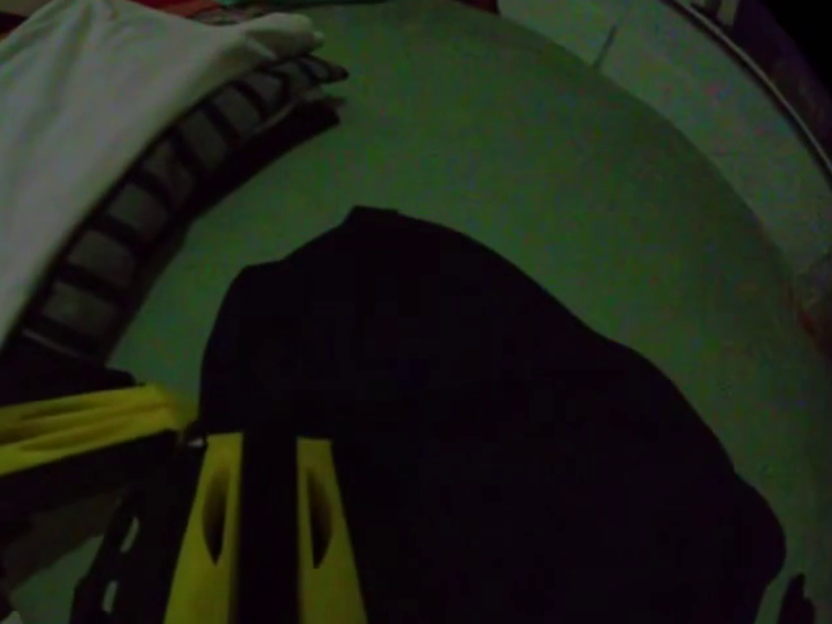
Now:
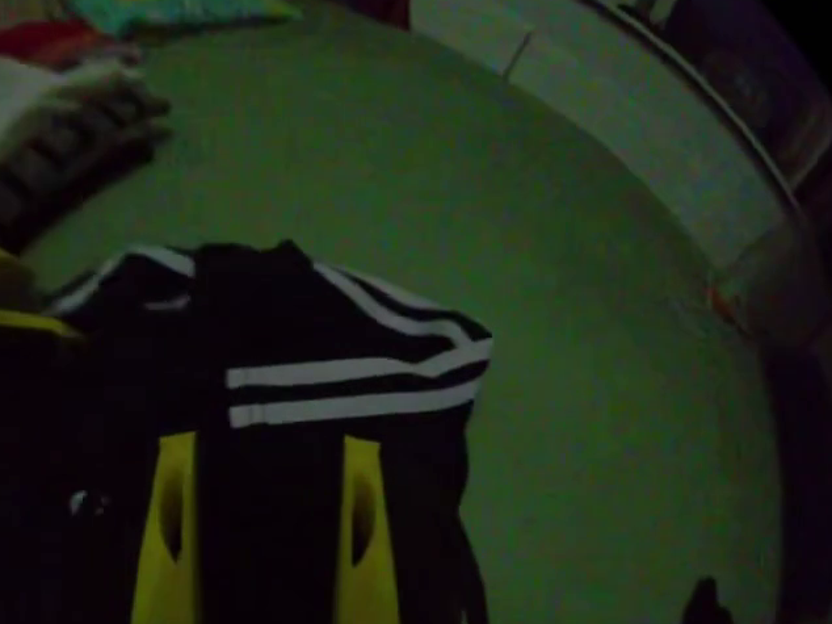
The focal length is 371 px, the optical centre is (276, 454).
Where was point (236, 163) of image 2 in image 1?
[440, 145]
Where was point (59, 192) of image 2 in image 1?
[254, 150]
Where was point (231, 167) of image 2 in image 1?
[436, 149]
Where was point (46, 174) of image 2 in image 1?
[248, 124]
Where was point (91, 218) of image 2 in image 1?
[297, 186]
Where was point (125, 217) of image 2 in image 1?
[342, 189]
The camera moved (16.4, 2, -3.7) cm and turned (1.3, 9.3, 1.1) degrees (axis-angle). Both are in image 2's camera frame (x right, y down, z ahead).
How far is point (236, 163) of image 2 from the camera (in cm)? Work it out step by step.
In image 1: (440, 145)
Lens distortion: too large to triangulate
Depth by eye ≈ 36.2 cm
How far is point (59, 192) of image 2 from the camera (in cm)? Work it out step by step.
In image 1: (254, 150)
Lens distortion: too large to triangulate
Depth by eye ≈ 30.0 cm
